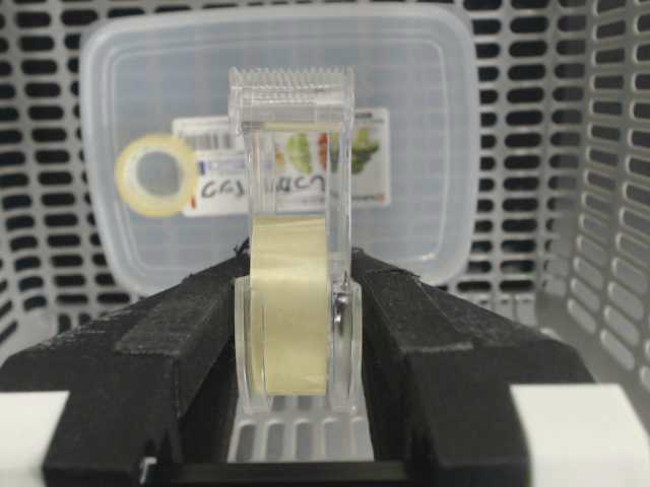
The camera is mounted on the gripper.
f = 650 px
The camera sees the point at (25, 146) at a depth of 38.3cm.
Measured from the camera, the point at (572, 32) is 36.6cm away.
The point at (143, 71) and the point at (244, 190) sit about 8.1cm from each other.
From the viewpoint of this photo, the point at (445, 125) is 34.4cm away.
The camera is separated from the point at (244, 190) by 35.2cm.
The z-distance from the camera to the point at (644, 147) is 32.3cm.
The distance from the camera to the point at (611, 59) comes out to 34.1cm.
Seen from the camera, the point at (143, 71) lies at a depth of 33.7cm.
